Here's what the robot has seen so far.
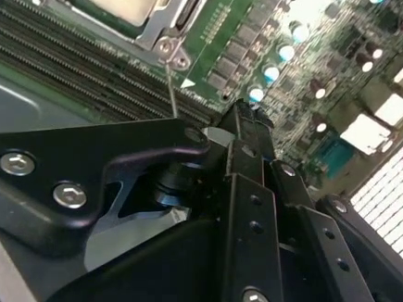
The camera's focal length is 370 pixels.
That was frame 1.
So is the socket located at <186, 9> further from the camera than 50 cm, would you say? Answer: Nope
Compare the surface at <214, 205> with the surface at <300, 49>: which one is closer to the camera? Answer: The surface at <214, 205>
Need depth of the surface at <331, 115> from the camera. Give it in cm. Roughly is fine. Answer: About 21 cm
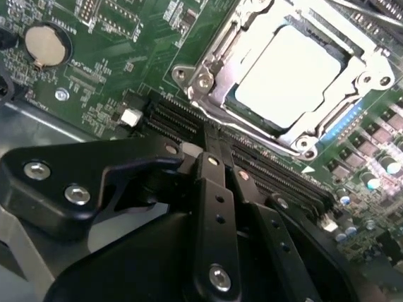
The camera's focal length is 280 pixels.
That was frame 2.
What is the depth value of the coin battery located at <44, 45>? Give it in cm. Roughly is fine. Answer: About 14 cm
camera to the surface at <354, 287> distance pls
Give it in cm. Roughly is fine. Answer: About 8 cm
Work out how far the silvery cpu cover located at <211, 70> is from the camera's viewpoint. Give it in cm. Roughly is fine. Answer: About 15 cm
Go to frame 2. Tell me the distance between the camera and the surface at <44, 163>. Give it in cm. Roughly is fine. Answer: About 7 cm
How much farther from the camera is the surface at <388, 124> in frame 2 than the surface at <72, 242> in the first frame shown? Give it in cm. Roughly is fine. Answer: 9 cm
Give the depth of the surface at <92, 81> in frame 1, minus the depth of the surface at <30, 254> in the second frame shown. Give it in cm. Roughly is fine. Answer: 15 cm
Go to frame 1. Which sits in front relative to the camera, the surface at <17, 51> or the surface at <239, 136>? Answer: The surface at <239, 136>
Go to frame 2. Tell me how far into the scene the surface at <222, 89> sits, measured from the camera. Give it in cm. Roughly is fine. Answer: About 15 cm
